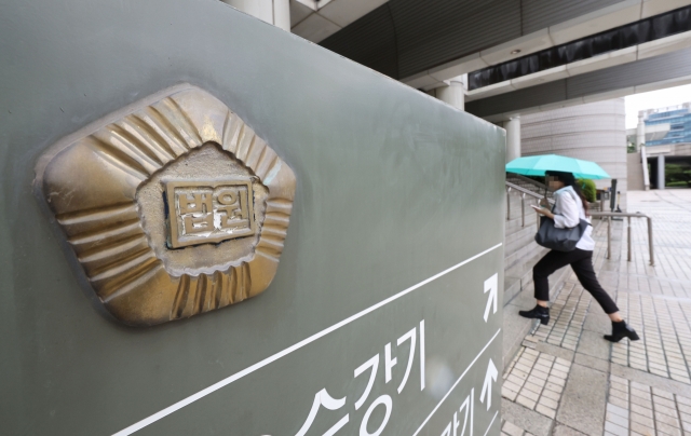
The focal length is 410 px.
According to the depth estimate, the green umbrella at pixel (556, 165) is 414.8 cm from the camera.
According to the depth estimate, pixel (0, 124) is 88.4 cm from the camera.
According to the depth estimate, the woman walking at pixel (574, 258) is 313.8 cm from the camera.
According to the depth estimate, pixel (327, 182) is 115.4 cm from the camera.
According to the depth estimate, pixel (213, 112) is 98.8 cm from the camera.
